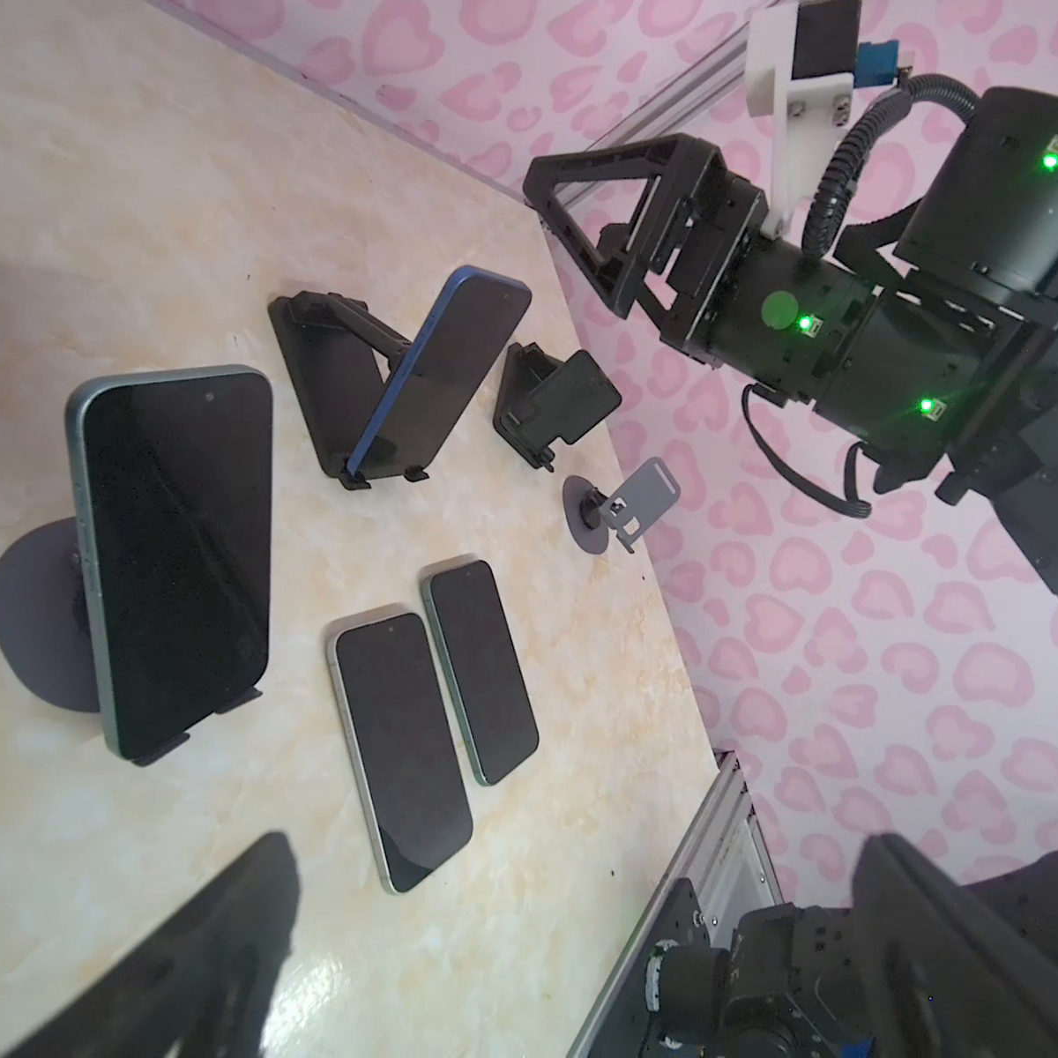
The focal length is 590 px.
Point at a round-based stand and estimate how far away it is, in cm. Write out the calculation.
Position in the image: (36, 597)
Endpoints: (27, 533), (49, 702)
Size in pixels = sqrt((49 - 27)^2 + (702 - 533)^2) = 170 px
Real size: about 6.7 cm
Depth = focal length * real size / size in pixels = 590 * 6.7 / 170 = 23.3 cm
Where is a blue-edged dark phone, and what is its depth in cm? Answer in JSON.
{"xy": [483, 302], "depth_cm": 33.1}
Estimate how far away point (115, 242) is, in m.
0.314
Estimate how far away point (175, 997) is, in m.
0.065
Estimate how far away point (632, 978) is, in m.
0.479
